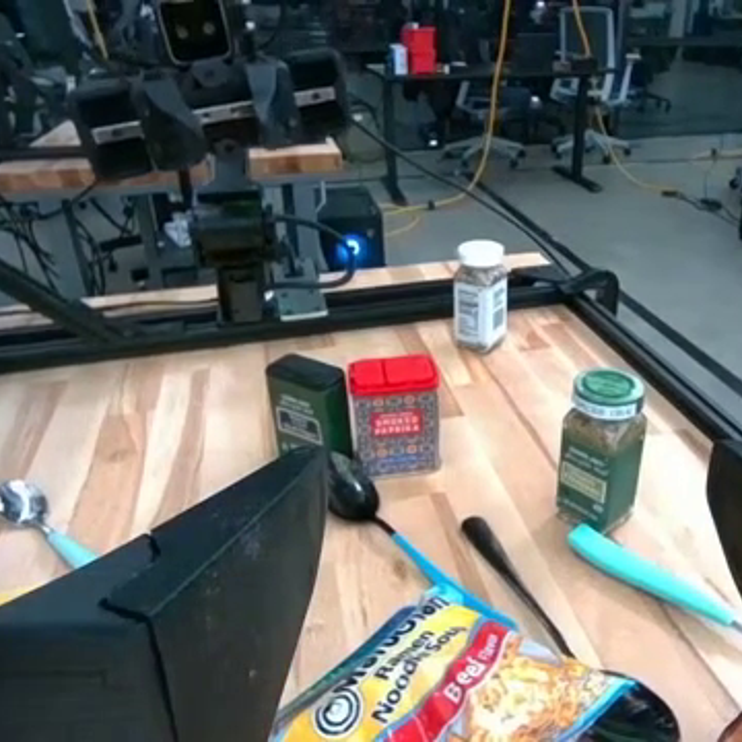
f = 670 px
State whether the green-lidded jar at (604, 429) lies to the right or left of the packet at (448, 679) as seen in the image. Answer: Right
Determine whether a 10 inches forward translation of the gripper leaves the fingertips short of the point level with the packet. Answer: No
For the green-lidded jar to reach the packet, which vertical direction in the image does it need to move? Answer: Down
